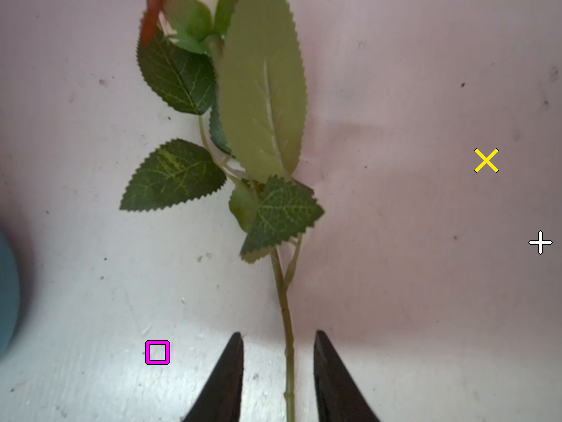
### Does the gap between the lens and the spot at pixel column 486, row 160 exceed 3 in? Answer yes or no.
yes

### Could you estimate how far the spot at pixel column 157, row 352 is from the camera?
4.7 in

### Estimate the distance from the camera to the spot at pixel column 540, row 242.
4.8 in

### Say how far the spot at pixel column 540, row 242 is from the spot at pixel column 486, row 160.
1.8 in

